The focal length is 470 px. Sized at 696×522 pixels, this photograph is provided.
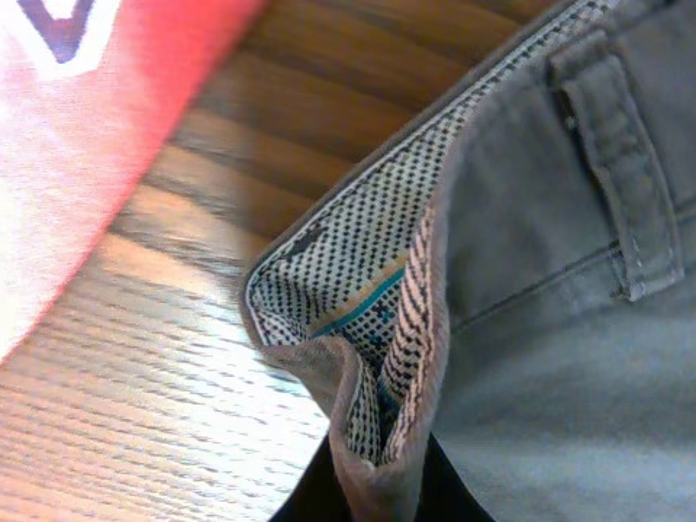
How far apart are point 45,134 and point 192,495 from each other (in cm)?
9.0

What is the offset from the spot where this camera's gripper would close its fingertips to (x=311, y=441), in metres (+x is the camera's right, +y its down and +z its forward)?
(-0.014, 0.009, 0.018)

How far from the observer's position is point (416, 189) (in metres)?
0.089

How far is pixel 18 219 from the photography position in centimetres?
9.5

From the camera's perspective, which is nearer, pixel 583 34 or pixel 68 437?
pixel 583 34

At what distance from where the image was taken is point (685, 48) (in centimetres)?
7.8

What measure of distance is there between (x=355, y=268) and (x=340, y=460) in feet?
0.126

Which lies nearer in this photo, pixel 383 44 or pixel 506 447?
pixel 383 44

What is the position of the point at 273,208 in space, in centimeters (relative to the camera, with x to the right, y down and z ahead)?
(-1.5, -1.1, 9.6)

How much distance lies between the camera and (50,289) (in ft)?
0.344

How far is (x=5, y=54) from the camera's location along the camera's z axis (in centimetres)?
8.2

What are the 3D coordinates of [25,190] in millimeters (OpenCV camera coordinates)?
(-61, -13, 93)

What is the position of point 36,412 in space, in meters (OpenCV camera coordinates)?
(-0.074, 0.036, 0.117)

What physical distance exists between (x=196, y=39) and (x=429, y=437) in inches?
3.06

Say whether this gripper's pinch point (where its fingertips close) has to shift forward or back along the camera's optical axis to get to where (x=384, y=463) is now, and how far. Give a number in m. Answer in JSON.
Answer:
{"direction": "back", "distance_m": 0.022}

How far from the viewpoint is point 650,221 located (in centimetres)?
8.7

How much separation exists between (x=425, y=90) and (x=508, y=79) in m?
0.015

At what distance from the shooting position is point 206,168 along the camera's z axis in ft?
0.310

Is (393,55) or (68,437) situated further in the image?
(68,437)

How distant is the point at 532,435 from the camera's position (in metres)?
0.104

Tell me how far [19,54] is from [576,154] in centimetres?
9.9

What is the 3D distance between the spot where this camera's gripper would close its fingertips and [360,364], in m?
0.013

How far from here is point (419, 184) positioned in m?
0.089

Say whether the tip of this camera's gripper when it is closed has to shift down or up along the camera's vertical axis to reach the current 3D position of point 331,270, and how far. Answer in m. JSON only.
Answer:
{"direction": "up", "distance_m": 0.032}

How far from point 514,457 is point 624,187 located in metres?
0.064
